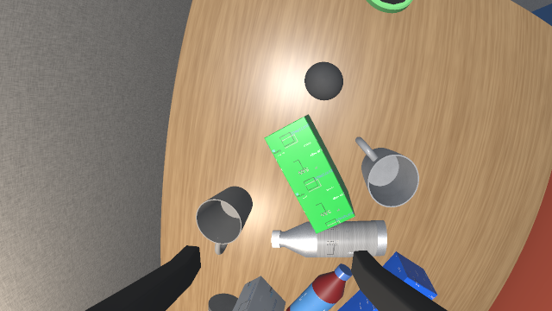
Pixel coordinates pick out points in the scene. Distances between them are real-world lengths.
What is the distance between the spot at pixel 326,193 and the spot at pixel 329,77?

approximately 15 centimeters

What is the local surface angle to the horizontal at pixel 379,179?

approximately 0°

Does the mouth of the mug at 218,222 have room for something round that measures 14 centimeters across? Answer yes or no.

no

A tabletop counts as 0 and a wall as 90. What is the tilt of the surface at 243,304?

approximately 90°

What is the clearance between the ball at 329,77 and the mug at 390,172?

approximately 7 centimeters

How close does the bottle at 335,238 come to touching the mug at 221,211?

approximately 5 centimeters

